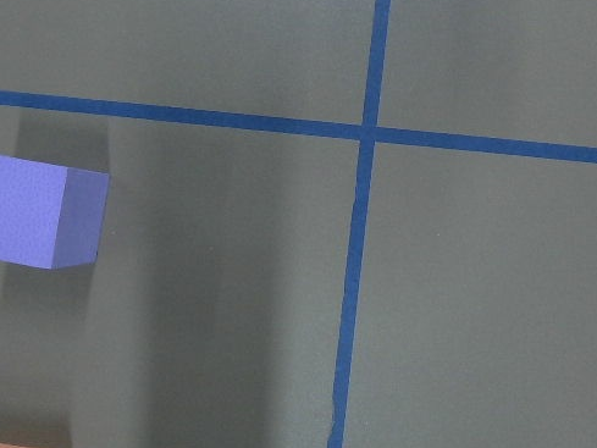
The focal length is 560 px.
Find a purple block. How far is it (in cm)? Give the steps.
Position in the image: (28, 213)
Edge pixels: (22, 264), (40, 162)
Apparent size = √((40 - 22)² + (264 - 162)²) = 104 px
True size ≈ 6.0 cm
Distance from the camera = focal length · true size / apparent size = 560 · 6.0 / 104 = 32.3 cm
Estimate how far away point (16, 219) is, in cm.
32.7
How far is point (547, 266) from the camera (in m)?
0.372
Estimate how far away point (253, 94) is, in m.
0.381
